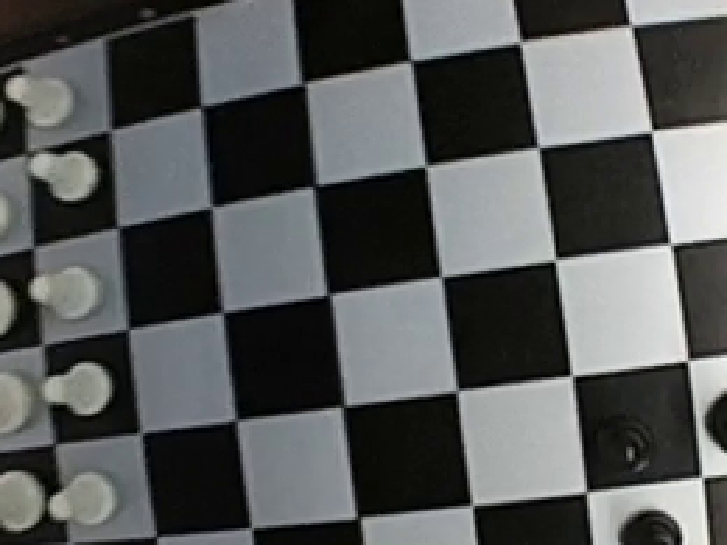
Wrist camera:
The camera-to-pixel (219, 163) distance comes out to two hundred seventy-seven millimetres.
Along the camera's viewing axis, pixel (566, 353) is two hundred forty-seven millimetres out.
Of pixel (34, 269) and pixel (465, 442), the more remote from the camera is pixel (34, 269).
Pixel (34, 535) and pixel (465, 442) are one hundred forty-one millimetres apart.
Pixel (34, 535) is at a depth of two hundred eighty-one millimetres.
